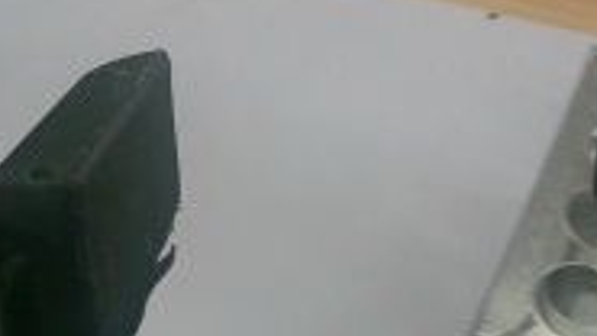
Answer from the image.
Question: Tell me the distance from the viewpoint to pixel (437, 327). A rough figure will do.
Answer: 224 mm

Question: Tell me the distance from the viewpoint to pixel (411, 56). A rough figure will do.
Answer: 313 mm

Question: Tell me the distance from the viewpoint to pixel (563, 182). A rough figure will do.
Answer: 166 mm

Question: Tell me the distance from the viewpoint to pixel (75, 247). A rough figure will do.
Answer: 70 mm

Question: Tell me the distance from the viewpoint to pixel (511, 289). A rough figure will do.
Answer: 149 mm

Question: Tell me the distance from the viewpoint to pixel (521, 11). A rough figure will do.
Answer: 358 mm

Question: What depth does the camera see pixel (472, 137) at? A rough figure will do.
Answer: 276 mm

